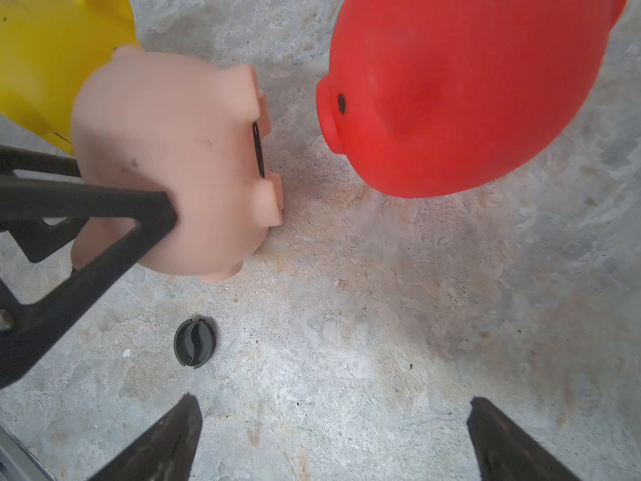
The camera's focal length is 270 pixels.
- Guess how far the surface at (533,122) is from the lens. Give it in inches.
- about 4.1 in
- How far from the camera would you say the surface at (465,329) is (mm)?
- about 164 mm
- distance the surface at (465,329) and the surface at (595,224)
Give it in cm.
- about 9.4 cm
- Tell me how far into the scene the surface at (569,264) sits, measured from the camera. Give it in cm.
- about 15.2 cm
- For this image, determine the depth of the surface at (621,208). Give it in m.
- about 0.149 m
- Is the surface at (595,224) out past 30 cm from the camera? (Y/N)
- N
